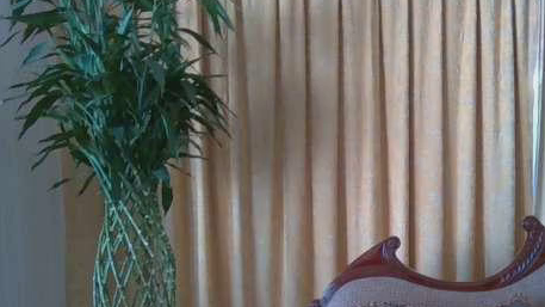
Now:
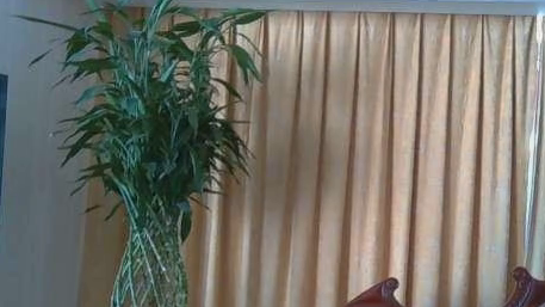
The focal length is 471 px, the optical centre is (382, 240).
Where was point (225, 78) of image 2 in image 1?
[197, 29]
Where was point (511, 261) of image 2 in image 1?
[518, 209]
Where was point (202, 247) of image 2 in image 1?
[189, 217]
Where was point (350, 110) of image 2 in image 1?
[335, 57]
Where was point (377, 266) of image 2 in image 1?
[376, 225]
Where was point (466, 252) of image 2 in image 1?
[471, 204]
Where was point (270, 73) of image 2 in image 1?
[244, 21]
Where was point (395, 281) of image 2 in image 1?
[396, 239]
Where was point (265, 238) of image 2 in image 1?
[255, 203]
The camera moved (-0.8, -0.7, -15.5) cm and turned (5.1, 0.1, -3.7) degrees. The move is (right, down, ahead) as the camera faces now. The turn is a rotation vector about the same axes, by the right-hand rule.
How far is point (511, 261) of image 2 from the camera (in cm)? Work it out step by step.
Same point in image 1: (518, 209)
Lens distortion: small
Corrected for the turn = (518, 209) rotated by (-5.1, -0.1, 3.7) degrees = (517, 260)
Parallax in x = 517 − 511 = 6 px, too small to triangulate
Depth by eye ≈ 253.8 cm
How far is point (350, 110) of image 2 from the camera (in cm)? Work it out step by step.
Same point in image 1: (335, 57)
Lens distortion: small
Corrected for the turn = (335, 57) rotated by (-5.1, -0.1, 3.7) degrees = (346, 101)
Parallax in y = 101 − 110 = -9 px, too small to triangulate
Depth by eye ≈ 262.6 cm
